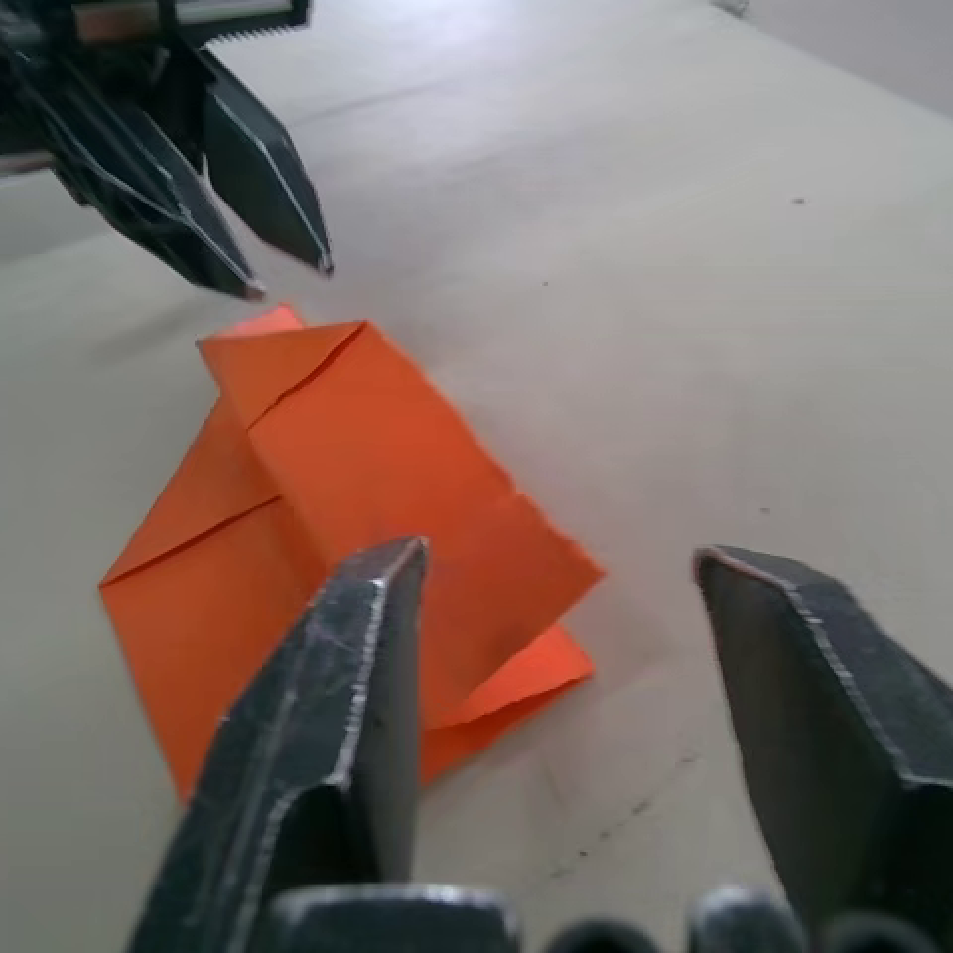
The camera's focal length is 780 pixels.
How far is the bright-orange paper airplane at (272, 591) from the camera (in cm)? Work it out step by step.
Physical size ≈ 8.4 cm
Edge pixels: (137, 684), (483, 448)
Apparent size = √((483 − 137)² + (684 − 448)²) = 419 px
Depth = focal length × physical size / apparent size = 780 × 8.4 / 419 = 15.6 cm
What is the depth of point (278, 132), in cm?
19.0
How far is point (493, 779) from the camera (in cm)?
13.6
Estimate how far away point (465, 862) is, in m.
0.128
